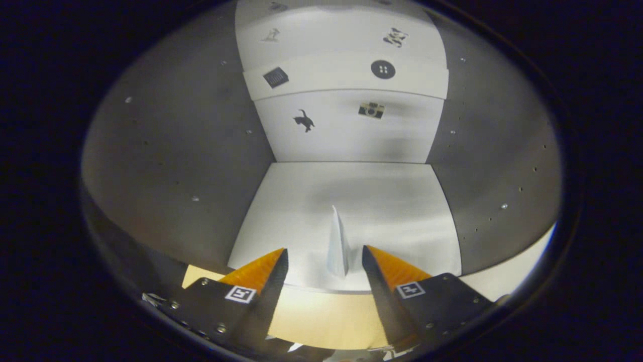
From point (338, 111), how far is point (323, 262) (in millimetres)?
272

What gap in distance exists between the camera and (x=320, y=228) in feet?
0.733

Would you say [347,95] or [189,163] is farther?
[347,95]

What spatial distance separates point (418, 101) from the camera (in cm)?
21.9

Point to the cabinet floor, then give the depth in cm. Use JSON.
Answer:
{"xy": [382, 201], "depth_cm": 24.3}

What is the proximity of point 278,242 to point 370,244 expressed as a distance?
125 mm

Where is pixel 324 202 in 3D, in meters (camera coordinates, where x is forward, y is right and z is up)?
(0.254, 0.000, -0.026)

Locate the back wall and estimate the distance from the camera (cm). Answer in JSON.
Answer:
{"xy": [347, 130], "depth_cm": 29.2}

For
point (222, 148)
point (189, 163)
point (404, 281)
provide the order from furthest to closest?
1. point (222, 148)
2. point (189, 163)
3. point (404, 281)

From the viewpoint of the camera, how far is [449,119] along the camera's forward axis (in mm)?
197

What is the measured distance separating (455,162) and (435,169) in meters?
0.070

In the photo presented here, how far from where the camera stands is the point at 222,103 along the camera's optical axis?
0.177 meters

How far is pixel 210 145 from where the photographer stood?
0.173 m

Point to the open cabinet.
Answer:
(176, 166)

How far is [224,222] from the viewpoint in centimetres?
20.2

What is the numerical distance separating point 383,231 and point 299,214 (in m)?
0.125

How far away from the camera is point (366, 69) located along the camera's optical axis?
193mm

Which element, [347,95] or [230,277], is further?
[347,95]

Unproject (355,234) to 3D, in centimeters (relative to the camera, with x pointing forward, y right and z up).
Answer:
(21.1, 4.1, -7.1)

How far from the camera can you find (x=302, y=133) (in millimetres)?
307
